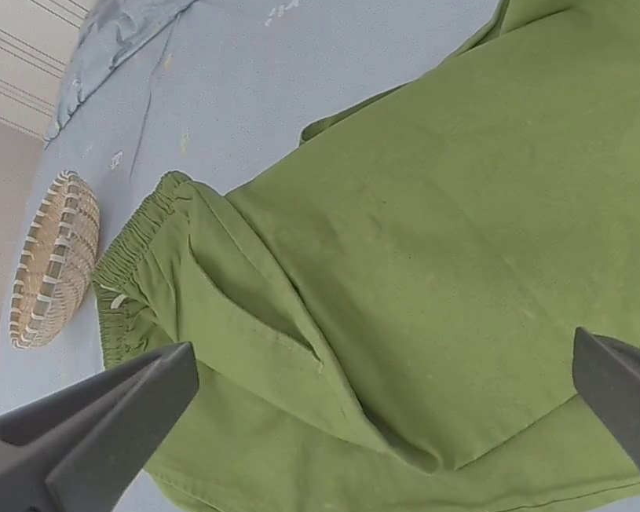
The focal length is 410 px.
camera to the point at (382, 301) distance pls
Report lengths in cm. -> About 22.9 cm from the camera.
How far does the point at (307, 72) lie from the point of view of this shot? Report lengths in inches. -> I'd say 13.8 in.
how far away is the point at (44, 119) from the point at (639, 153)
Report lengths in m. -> About 2.548 m apart.
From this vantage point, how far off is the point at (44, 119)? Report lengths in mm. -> It's about 1955 mm away.
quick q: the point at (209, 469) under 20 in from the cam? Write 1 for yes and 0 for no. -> 1
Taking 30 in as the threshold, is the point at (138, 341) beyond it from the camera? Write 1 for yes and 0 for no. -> 0
